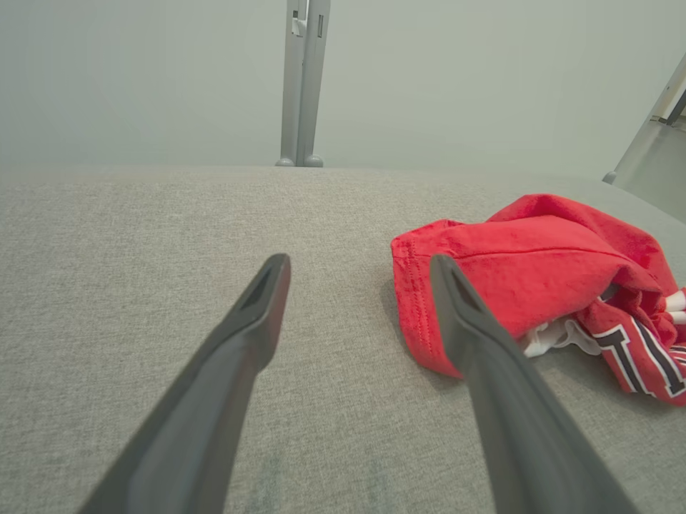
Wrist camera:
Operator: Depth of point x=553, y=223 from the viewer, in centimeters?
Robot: approximately 21.5 cm
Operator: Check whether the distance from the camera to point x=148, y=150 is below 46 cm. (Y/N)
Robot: N
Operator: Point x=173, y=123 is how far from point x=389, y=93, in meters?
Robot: approximately 0.417 m
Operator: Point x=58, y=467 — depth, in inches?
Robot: approximately 5.7 in
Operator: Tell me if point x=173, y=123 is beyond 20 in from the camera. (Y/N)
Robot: Y
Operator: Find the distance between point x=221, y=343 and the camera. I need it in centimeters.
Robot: approximately 7.5 cm
